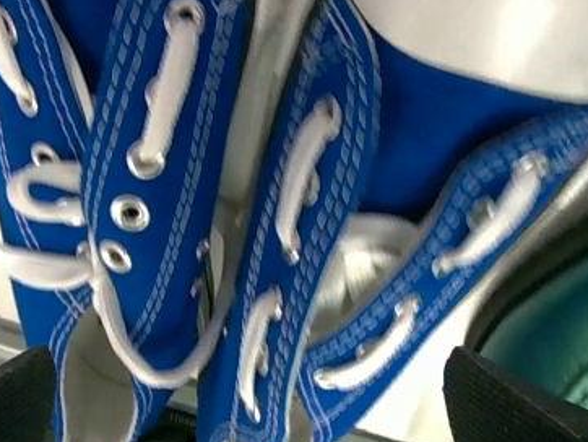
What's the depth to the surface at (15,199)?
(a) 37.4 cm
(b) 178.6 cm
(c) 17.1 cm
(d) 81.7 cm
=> (c)
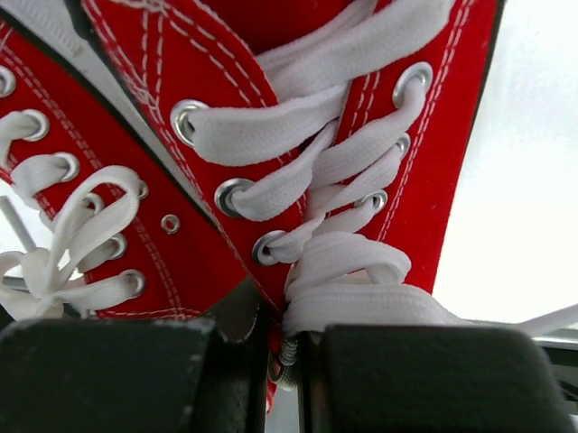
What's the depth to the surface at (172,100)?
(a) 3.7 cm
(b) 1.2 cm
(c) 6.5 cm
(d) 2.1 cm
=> (c)
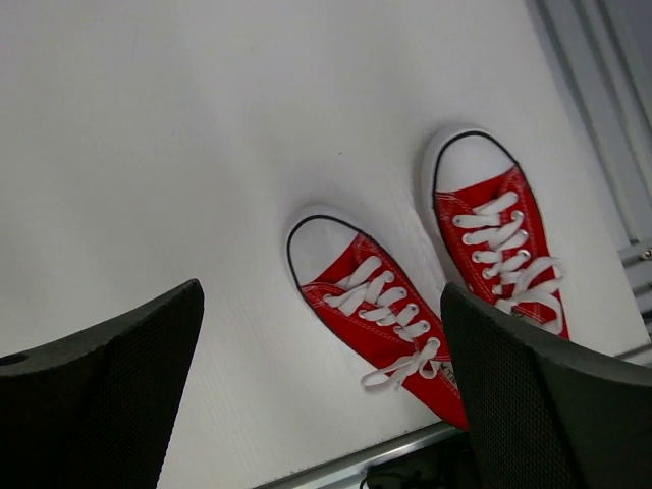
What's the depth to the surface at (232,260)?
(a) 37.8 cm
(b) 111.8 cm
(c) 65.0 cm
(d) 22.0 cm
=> (a)
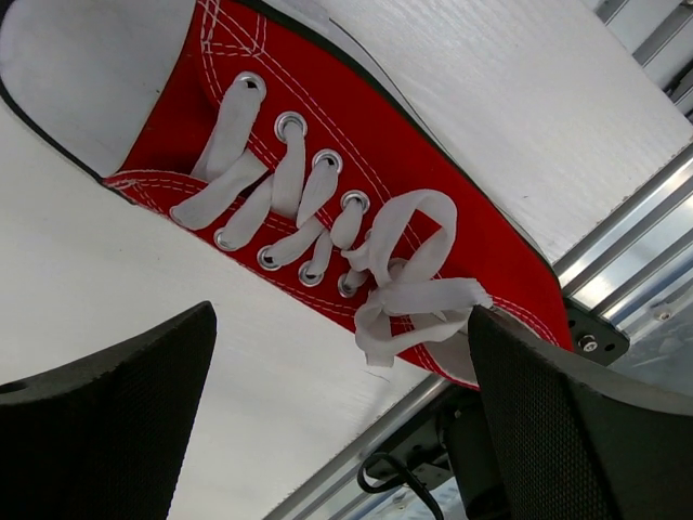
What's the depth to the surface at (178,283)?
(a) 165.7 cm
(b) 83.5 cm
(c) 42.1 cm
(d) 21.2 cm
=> (d)
